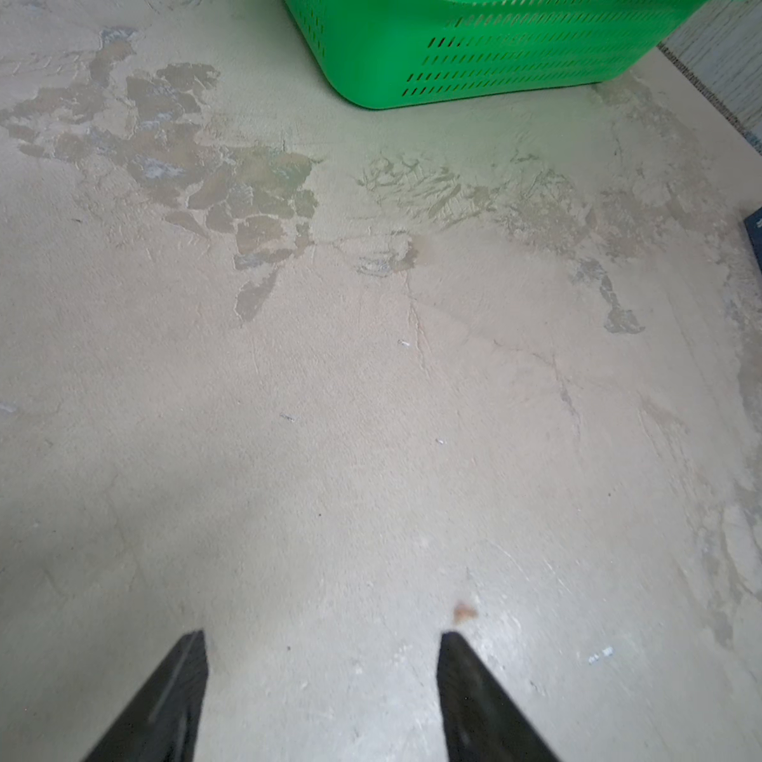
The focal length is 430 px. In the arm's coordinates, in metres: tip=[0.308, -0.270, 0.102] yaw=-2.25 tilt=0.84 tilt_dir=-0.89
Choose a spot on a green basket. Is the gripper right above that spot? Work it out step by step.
Green basket: at (395, 51)
Going straight down, the gripper lands at: (271, 578)
Offset right in the image ≈ 0.060 m
Offset up in the image ≈ 0.262 m
Image right, in the arm's axes = (cos(yaw), sin(yaw)) = (cos(-2.25), sin(-2.25)) = (-0.628, -0.778)
Image up, in the arm's axes = (-sin(yaw), cos(yaw)) = (0.778, -0.628)
Move = offset right * image right + offset up * image up = 0.060 * (-0.628, -0.778) + 0.262 * (0.778, -0.628) = (0.166, -0.211) m
Goal = tip + move = (0.308, -0.270) + (0.166, -0.211) = (0.474, -0.481) m
Distance to move = sqrt(0.166^2 + (-0.211)^2) = 0.268 m
Lined up (within 0.02 m)? 0.268 >= 0.02, so no
